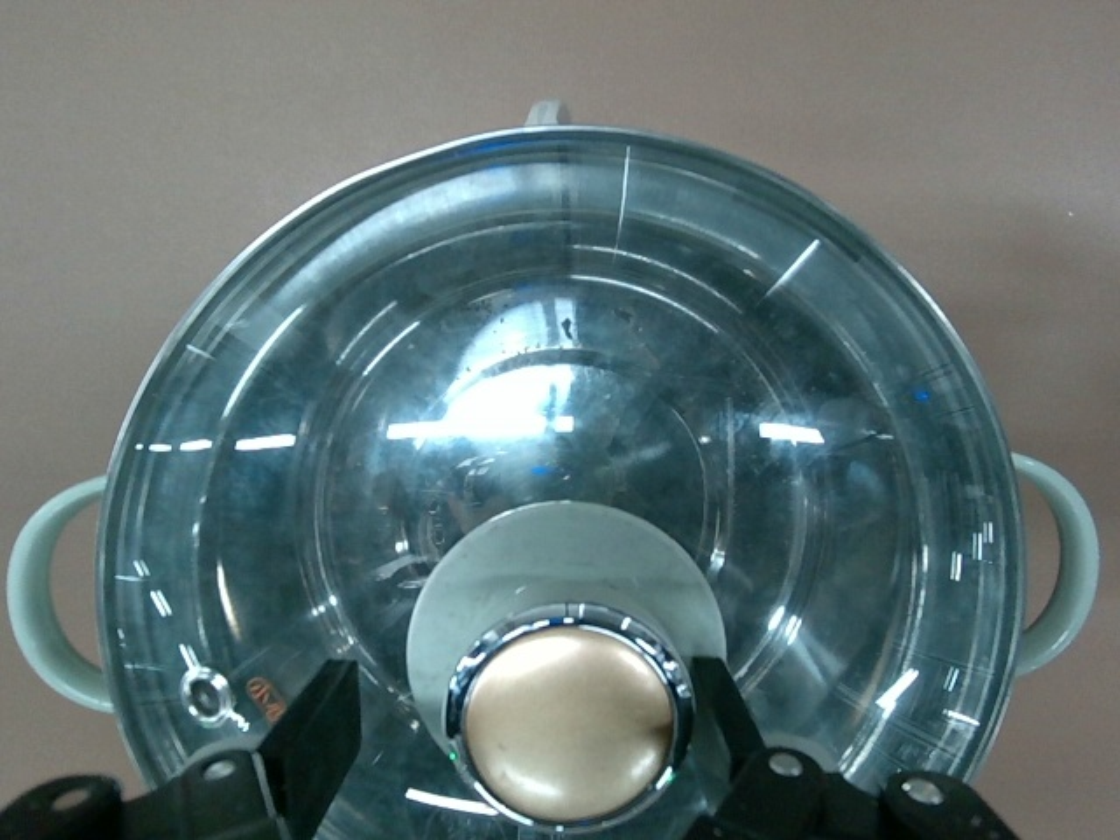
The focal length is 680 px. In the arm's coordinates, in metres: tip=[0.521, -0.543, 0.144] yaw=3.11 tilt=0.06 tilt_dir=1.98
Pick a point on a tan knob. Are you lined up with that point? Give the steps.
Tan knob: at (564, 728)
Spot straight below the gripper: (522, 683)
Error right in the image ≈ 0.010 m
Error up in the image ≈ 0.013 m, after correcting for the viewing angle (in raw pixels, the point is below the landing spot)
Image right, in the arm's axes = (cos(yaw), sin(yaw)) = (cos(3.11), sin(3.11)) = (-1.000, 0.032)
Image up, in the arm's axes = (-sin(yaw), cos(yaw)) = (-0.032, -1.000)
Move = error right × image right + error up × image up = 0.010 × (-1.000, 0.032) + 0.013 × (-0.032, -1.000) = (-0.010, -0.013) m
New position = tip + move = (0.521, -0.543) + (-0.010, -0.013) = (0.511, -0.556) m
Distance to move = √((-0.010)² + (-0.013)²) = 0.016 m
Lined up (within 0.02 m)? 0.016 < 0.02, so yes
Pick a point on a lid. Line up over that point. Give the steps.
Lid: at (560, 387)
Spot straight below the gripper: (522, 683)
Error right in the image ≈ 0.012 m
Error up in the image ≈ 0.069 m
Image right, in the arm's axes = (cos(yaw), sin(yaw)) = (cos(3.11), sin(3.11)) = (-1.000, 0.032)
Image up, in the arm's axes = (-sin(yaw), cos(yaw)) = (-0.032, -1.000)
Move = error right × image right + error up × image up = 0.012 × (-1.000, 0.032) + 0.069 × (-0.032, -1.000) = (-0.014, -0.069) m
New position = tip + move = (0.521, -0.543) + (-0.014, -0.069) = (0.507, -0.612) m
Distance to move = √((-0.014)² + (-0.069)²) = 0.070 m
Lined up already (within 0.02 m)? 0.070 ≥ 0.02, so no
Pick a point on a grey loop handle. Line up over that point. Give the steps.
Grey loop handle: at (35, 597)
Spot straight below the gripper: (522, 683)
Error right in the image ≈ -0.141 m
Error up in the image ≈ 0.012 m
Image right, in the arm's axes = (cos(yaw), sin(yaw)) = (cos(3.11), sin(3.11)) = (-1.000, 0.032)
Image up, in the arm's axes = (-sin(yaw), cos(yaw)) = (-0.032, -1.000)
Move = error right × image right + error up × image up = -0.141 × (-1.000, 0.032) + 0.012 × (-0.032, -1.000) = (0.141, -0.017) m
New position = tip + move = (0.521, -0.543) + (0.141, -0.017) = (0.662, -0.560) m
Distance to move = √(0.141² + (-0.017)²) = 0.142 m
Lined up already (within 0.02 m)? 0.142 ≥ 0.02, so no
